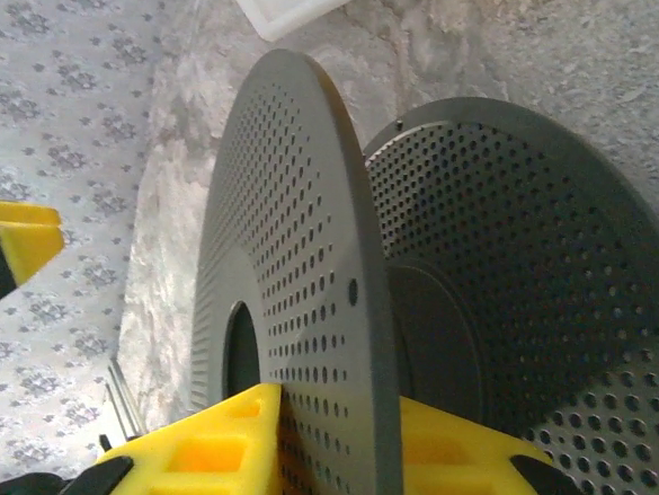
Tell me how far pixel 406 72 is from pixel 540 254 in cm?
11.8

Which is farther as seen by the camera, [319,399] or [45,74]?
[45,74]

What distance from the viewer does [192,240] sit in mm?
431

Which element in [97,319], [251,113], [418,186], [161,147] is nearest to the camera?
[251,113]

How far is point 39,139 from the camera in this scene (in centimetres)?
60.9

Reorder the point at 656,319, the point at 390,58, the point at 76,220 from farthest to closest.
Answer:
the point at 76,220 → the point at 390,58 → the point at 656,319

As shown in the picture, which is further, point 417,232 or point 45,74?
point 45,74

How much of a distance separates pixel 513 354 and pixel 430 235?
53mm

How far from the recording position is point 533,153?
0.127 metres

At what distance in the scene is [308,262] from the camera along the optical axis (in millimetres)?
77

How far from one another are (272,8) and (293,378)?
0.225m

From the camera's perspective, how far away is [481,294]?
146 millimetres

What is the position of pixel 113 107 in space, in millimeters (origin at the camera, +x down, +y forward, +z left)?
(-213, 655, 329)

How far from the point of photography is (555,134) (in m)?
0.124

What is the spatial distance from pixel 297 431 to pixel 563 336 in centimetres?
8.1

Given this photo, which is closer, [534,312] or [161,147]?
[534,312]

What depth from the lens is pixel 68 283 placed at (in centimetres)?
66.3

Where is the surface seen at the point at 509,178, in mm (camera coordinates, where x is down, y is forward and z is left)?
(-21, 133, -54)

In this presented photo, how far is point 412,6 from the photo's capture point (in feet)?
0.671

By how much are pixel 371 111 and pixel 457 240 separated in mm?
99

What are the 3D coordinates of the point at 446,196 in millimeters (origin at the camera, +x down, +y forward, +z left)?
(-18, 158, -42)

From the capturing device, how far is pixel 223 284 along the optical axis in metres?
0.154

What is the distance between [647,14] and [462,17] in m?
0.071
